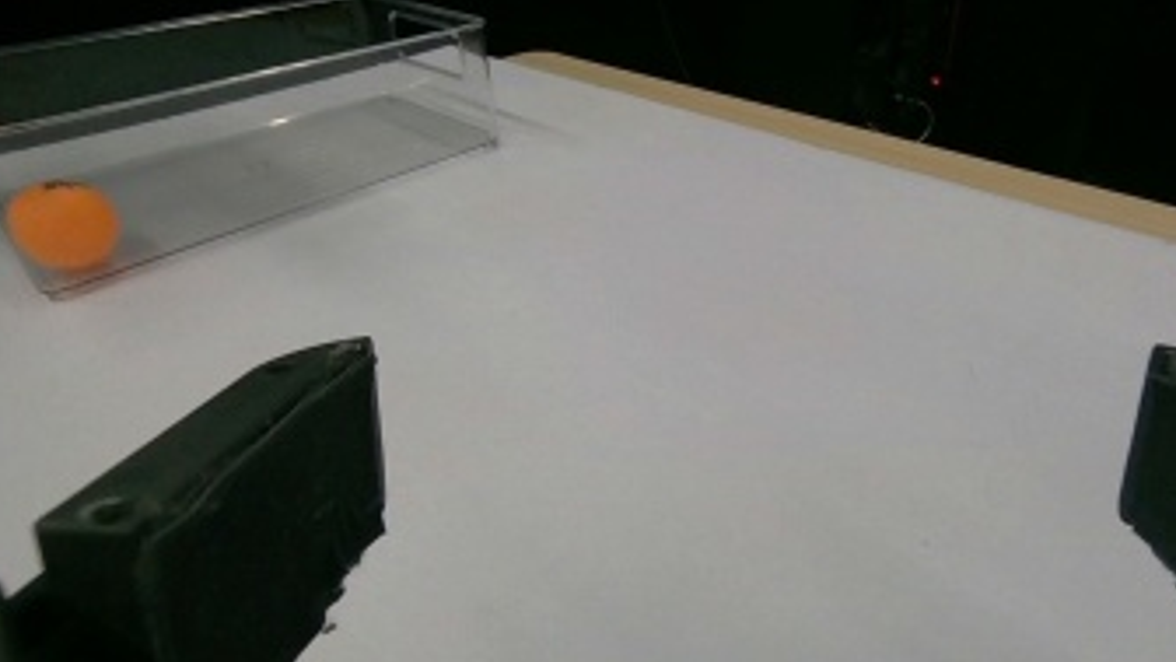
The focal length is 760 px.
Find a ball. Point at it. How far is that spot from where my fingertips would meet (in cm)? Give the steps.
Where the fingertips would meet: at (734, 349), depth ≈ 11.2 cm
Ball: at (61, 222), depth ≈ 33.9 cm
Forward = object depth - fingertip depth = 33.9 - 11.2 = 22.7 cm
Right of the fingertips ≈ -28.4 cm
Down from the fingertips ≈ -4.3 cm
Total distance = √(forward² + right² + down²) = √(22.7² + (-28.4)² + (-4.3)²) = 36.6 cm
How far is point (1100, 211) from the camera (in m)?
0.432
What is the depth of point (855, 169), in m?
0.448
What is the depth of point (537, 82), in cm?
61.3
